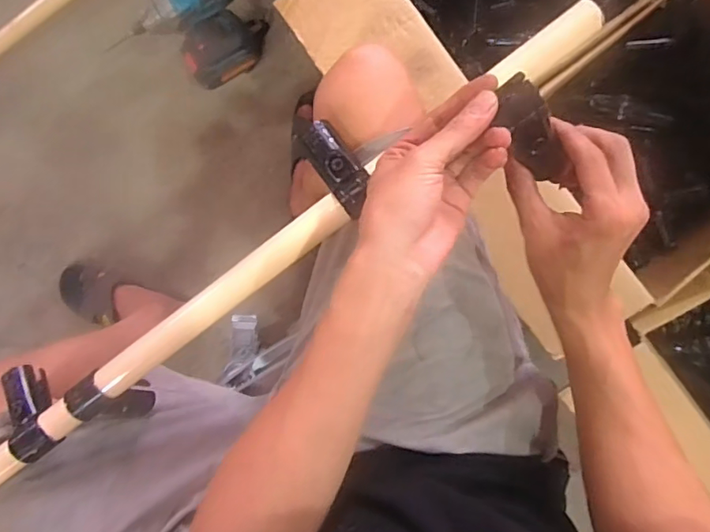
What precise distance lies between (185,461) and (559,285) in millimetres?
363

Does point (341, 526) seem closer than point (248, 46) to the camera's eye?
Yes

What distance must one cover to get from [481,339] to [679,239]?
455 millimetres

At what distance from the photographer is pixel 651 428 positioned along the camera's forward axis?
38.6 centimetres

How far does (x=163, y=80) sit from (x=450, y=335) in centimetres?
72.9

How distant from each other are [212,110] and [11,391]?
610 millimetres

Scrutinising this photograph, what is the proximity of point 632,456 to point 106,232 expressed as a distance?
2.913 feet

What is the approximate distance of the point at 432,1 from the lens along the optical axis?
766mm

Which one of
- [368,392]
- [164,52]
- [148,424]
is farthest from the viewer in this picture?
[164,52]

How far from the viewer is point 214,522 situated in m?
0.333

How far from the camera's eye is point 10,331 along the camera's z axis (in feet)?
3.096

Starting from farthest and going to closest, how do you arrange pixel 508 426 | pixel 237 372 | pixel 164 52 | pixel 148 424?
pixel 164 52, pixel 237 372, pixel 148 424, pixel 508 426

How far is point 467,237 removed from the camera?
46.9 cm

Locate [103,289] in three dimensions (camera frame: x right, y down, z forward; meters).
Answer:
(-0.445, 0.041, 0.922)

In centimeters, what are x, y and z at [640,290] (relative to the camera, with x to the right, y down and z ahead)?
(33.3, 2.9, 63.4)

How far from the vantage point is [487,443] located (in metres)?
0.450

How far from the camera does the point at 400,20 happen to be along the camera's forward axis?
24.79 inches

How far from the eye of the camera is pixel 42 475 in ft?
1.516

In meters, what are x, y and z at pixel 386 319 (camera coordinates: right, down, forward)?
(0.020, 0.035, 0.348)

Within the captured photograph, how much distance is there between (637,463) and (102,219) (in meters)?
0.902

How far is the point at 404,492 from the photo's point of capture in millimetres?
397

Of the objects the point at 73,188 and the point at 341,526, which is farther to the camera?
the point at 73,188

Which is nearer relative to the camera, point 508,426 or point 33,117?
point 508,426
